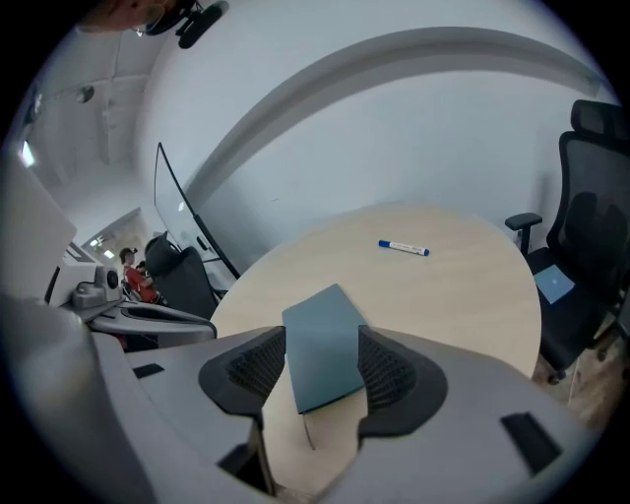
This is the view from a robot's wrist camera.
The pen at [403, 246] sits 364 millimeters from the camera.
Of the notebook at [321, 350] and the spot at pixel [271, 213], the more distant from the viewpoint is the spot at pixel [271, 213].
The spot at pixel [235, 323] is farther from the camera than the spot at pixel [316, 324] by 117 millimeters.
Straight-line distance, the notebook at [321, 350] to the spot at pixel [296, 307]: 138 millimeters.
